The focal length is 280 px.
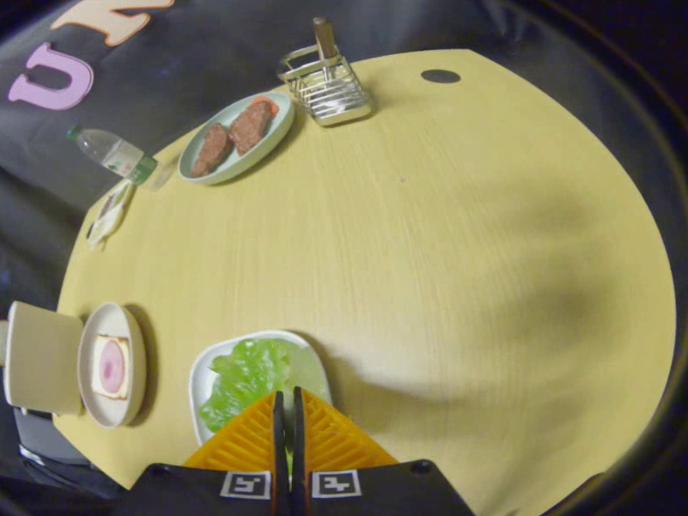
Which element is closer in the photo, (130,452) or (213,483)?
(213,483)

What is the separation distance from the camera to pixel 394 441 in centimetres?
16.0

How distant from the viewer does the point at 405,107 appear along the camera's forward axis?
309mm

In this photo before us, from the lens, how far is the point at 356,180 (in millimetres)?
276

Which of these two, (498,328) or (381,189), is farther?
(381,189)

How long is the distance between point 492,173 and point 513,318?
151 mm

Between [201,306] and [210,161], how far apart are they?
244 mm

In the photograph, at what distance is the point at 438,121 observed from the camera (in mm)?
282

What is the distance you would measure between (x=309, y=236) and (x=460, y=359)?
178 millimetres

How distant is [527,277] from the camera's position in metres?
0.185

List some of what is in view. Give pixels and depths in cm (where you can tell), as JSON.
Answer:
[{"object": "pale toaster", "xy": [41, 356]}, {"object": "leafy greens", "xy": [252, 372]}, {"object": "water bottle", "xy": [114, 153]}, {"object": "small packet", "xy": [110, 213], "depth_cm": 46.5}, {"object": "yellow wooden table", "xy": [423, 251], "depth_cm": 22.2}, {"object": "white tray", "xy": [200, 385], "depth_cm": 21.0}]

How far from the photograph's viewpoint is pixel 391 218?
0.804 feet

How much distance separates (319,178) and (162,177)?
340mm

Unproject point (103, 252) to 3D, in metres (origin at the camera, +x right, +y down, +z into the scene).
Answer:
(-0.499, -0.030, 0.436)

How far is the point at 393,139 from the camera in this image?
28.8cm

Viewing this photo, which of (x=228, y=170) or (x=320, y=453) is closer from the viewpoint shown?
(x=320, y=453)

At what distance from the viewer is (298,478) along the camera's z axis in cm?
6.0

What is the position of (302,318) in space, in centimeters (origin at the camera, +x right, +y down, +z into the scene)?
(-3.4, 5.8, 22.8)
